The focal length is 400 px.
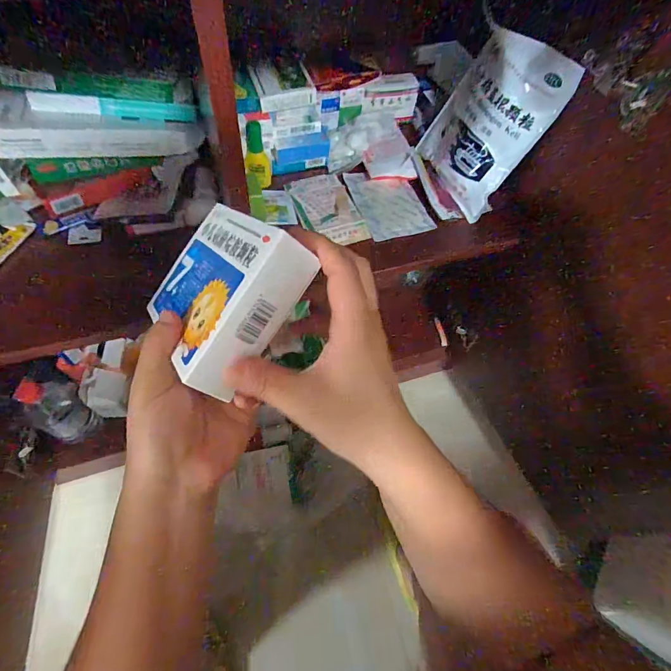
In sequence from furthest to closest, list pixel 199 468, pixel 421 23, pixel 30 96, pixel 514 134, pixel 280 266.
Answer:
pixel 421 23
pixel 514 134
pixel 30 96
pixel 199 468
pixel 280 266

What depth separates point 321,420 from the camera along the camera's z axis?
231 mm

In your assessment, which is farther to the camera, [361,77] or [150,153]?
[361,77]

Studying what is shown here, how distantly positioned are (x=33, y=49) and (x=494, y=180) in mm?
572

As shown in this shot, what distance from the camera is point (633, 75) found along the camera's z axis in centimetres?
39.6

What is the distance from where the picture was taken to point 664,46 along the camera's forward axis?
368 millimetres

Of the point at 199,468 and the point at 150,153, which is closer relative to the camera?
the point at 199,468

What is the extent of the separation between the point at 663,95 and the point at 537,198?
16.6cm

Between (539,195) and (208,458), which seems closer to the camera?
(208,458)

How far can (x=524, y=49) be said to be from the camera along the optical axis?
502 mm

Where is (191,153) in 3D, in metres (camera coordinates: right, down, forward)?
(-0.191, -0.241, 0.533)

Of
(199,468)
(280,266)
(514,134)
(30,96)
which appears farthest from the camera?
(514,134)

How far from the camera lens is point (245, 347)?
0.225 meters

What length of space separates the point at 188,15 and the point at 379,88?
0.991 feet

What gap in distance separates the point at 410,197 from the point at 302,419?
0.474 meters

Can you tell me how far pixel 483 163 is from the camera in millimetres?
564

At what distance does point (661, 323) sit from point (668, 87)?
0.226 meters

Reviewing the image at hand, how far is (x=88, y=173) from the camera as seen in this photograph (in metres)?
0.504

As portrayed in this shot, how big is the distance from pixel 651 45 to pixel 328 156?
389 millimetres

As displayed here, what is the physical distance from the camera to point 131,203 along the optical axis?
20.90 inches

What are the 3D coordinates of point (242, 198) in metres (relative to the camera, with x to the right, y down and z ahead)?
(-0.130, -0.192, 0.562)

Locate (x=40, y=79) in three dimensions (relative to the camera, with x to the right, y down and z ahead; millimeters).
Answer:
(-329, -285, 448)

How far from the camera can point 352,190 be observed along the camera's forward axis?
0.605 metres
